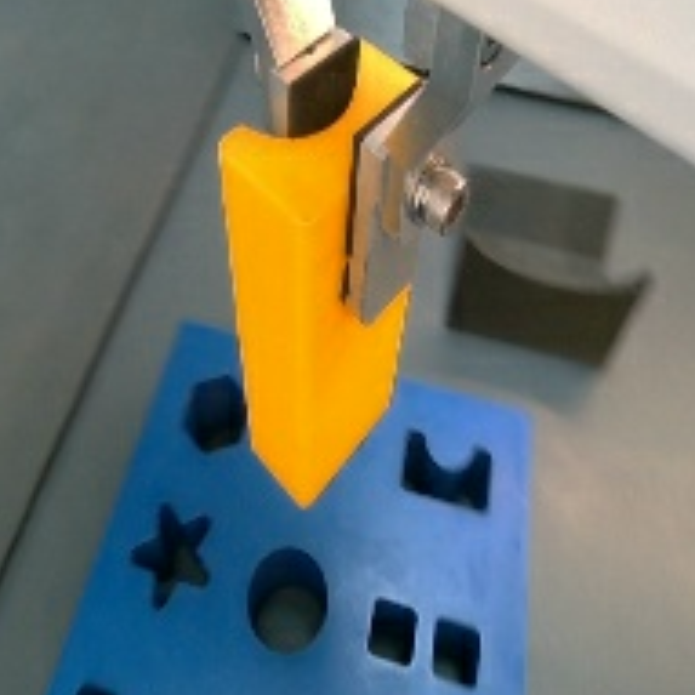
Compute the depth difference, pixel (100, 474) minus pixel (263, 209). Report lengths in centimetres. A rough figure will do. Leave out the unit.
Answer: 25
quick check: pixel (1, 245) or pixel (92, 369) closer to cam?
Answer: pixel (1, 245)
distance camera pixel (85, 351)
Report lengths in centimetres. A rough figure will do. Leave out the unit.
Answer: 42
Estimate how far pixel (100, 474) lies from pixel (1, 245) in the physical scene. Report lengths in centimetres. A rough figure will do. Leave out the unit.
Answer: 13
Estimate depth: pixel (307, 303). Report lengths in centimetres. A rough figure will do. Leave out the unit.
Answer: 14
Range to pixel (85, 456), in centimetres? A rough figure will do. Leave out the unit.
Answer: 38
